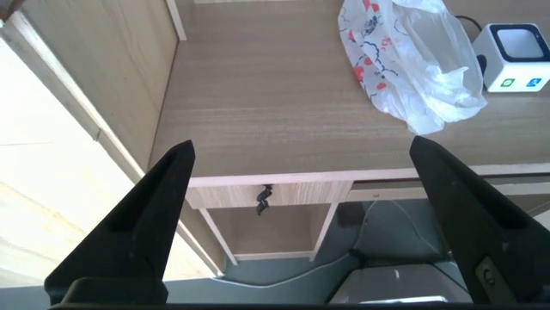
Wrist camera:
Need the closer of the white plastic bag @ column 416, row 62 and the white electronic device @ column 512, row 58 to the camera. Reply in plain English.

That's the white plastic bag.

